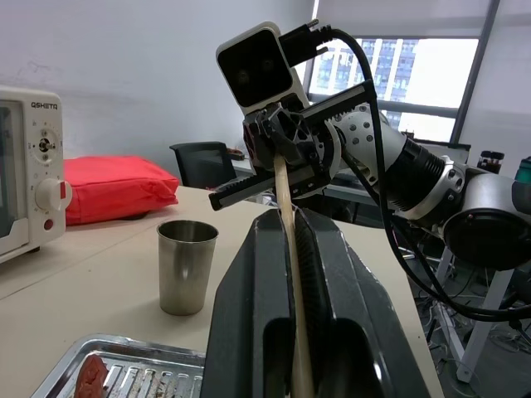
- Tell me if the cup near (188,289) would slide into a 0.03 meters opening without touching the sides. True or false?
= False
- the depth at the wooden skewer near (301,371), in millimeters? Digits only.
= 65
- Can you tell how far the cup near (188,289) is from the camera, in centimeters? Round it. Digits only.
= 34
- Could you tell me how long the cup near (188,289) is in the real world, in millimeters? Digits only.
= 101
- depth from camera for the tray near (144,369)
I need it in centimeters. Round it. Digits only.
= 25
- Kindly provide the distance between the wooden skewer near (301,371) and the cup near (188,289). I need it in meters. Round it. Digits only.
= 0.29
